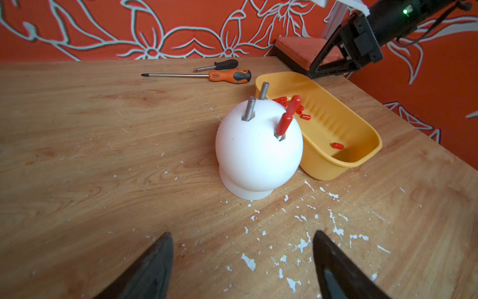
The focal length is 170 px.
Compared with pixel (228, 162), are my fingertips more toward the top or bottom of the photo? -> Bottom.
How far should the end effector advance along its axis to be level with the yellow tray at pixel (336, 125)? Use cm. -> 29.5
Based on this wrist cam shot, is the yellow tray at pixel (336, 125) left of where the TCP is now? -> No.
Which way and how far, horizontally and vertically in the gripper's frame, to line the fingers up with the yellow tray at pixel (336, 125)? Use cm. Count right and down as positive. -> (21.4, 4.7)
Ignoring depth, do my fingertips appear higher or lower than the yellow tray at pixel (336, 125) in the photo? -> Lower.
